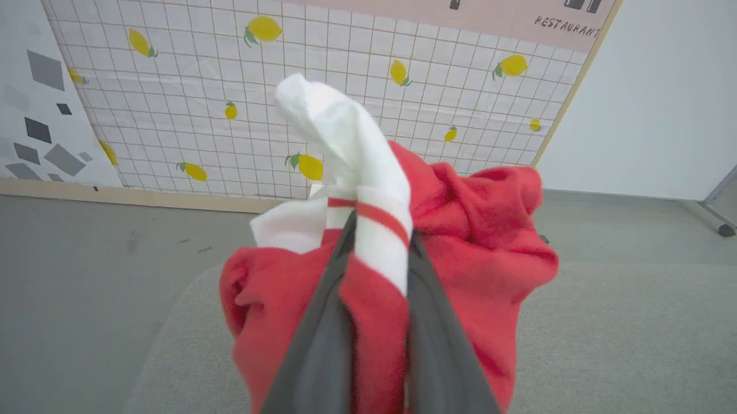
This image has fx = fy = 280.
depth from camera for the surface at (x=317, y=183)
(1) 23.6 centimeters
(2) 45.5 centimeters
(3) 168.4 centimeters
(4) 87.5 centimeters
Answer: (4)
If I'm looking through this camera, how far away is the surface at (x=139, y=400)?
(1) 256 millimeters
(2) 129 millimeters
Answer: (1)
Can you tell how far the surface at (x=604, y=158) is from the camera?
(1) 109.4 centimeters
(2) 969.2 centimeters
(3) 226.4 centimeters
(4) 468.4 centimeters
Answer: (1)
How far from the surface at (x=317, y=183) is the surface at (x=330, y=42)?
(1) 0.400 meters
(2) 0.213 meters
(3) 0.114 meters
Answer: (1)
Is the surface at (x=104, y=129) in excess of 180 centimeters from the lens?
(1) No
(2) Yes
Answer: (1)
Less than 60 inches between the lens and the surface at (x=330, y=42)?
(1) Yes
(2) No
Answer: (1)
